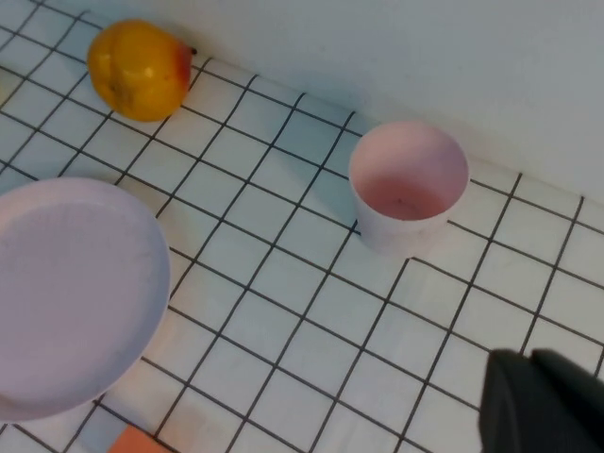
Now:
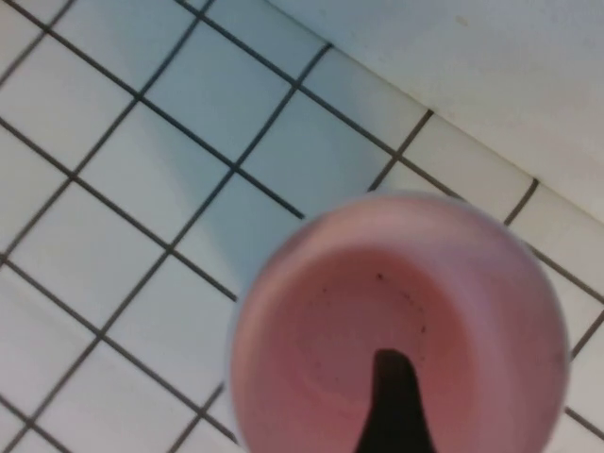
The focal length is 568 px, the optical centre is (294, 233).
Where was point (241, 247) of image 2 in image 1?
[333, 198]
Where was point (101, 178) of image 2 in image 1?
[259, 181]
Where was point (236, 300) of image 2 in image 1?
[335, 222]
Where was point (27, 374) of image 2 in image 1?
[238, 271]
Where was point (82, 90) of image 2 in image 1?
[243, 146]
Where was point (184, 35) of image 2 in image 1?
[288, 116]
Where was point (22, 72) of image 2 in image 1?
[213, 144]
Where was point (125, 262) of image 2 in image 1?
[278, 215]
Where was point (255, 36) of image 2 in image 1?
[321, 111]
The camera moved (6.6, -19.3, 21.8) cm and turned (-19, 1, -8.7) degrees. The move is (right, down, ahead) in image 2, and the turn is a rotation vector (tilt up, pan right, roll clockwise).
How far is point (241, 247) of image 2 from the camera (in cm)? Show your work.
Same point in image 1: (333, 198)
Lens distortion: small
With the camera's turn undone = (333, 198) rotated by (19, -1, 8.7) degrees = (346, 5)
Disparity in y = 5 - 247 = -242 px
Pixels from centre = 5 - 233 = -228 px
Depth = (focal length * move down - pixels from centre * move ahead) / disparity = (568 * (-19.3) - (-228) * 21.8) / (-242) = (-10962.4 - (-4970.4)) / (-242) = -5992 / (-242) = 24.8 cm
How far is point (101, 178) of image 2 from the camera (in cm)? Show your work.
Same point in image 1: (259, 181)
Lens distortion: small
With the camera's turn undone = (259, 181) rotated by (19, -1, 8.7) degrees = (270, -28)
Disparity in y = -28 - 178 = -206 px
Pixels from centre = -28 - 233 = -261 px
Depth = (focal length * move down - pixels from centre * move ahead) / disparity = (568 * (-19.3) - (-261) * 21.8) / (-206) = (-10962.4 - (-5689.8)) / (-206) = -5272.6 / (-206) = 25.6 cm
